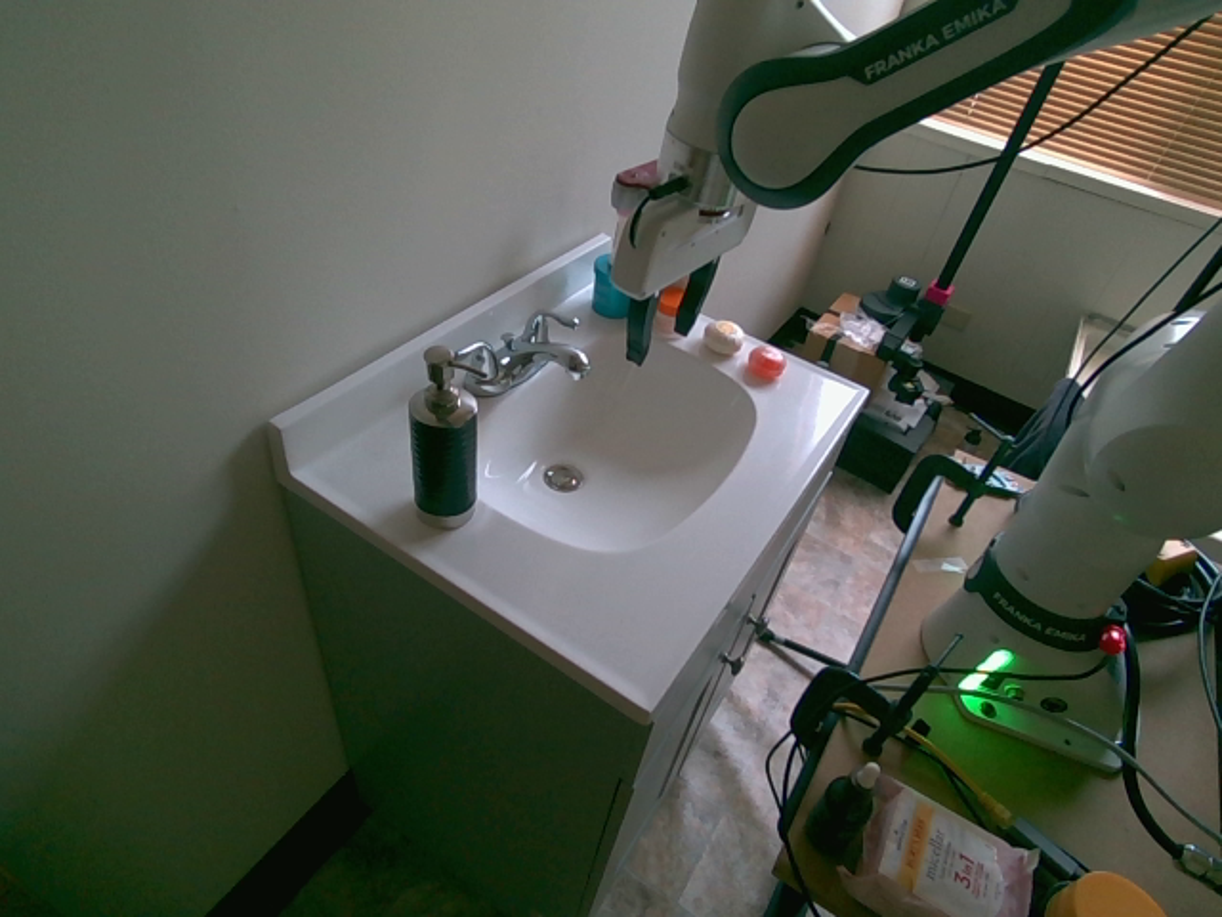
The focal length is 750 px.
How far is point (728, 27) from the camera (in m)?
0.577
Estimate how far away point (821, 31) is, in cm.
57.2
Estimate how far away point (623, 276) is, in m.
0.674
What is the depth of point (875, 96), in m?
0.486
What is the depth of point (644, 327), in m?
0.746
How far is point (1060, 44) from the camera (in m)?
0.441
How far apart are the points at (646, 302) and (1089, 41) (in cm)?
38.4
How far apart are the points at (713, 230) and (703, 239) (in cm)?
1.5
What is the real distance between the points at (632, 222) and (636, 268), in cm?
4.1
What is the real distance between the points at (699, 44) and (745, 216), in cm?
20.1
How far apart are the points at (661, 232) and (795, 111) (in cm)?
17.1
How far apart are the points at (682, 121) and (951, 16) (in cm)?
23.6
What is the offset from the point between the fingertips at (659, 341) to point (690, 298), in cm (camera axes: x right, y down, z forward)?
3.3, -4.5, 0.0
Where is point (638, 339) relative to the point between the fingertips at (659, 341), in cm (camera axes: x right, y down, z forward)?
-2.5, 0.6, -5.2
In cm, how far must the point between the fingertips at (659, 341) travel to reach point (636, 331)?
6.3
